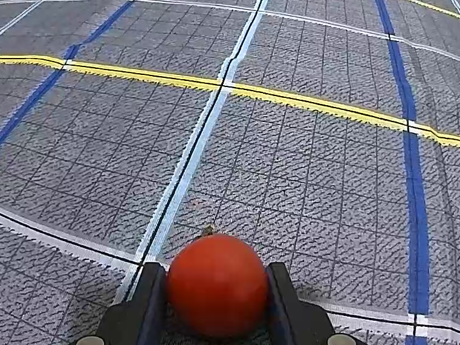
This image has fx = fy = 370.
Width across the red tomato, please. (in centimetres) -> Around 3.0 cm.
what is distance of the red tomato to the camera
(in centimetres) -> Around 10.1 cm.
